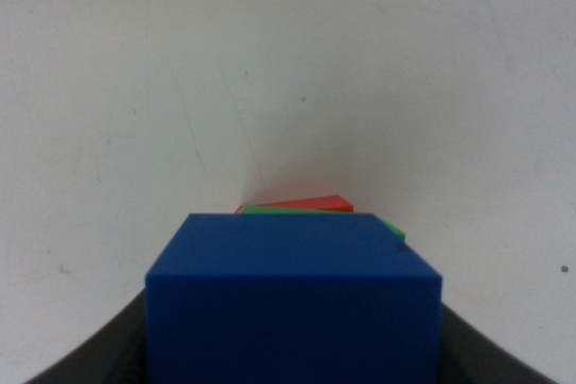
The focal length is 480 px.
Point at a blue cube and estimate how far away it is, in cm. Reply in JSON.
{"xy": [293, 297], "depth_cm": 10.0}
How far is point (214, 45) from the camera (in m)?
0.236
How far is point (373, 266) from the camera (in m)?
0.110
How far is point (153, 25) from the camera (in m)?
0.235
